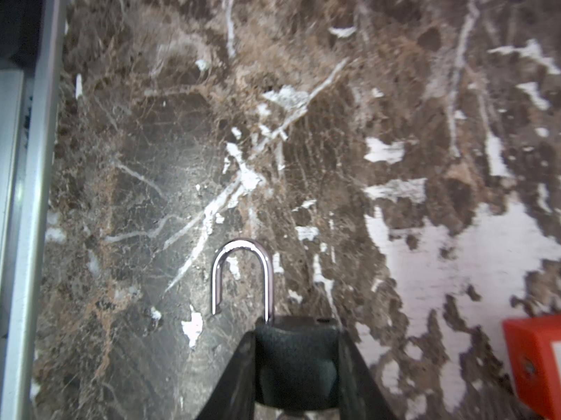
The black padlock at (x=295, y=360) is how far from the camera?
3.3 in
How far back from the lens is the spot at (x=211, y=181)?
5.7 in
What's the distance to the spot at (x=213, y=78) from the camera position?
6.1 in
